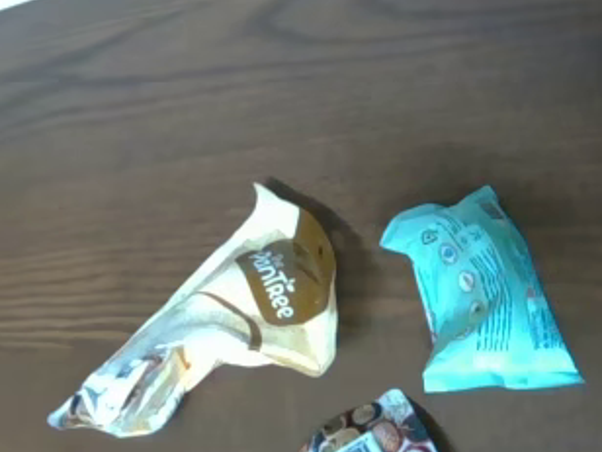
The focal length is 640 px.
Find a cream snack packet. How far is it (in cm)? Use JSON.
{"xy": [249, 316], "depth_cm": 37.3}
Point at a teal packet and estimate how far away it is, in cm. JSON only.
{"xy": [501, 347], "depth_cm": 32.7}
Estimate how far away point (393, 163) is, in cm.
41.9
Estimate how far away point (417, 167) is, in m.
0.412
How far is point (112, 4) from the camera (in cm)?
56.5
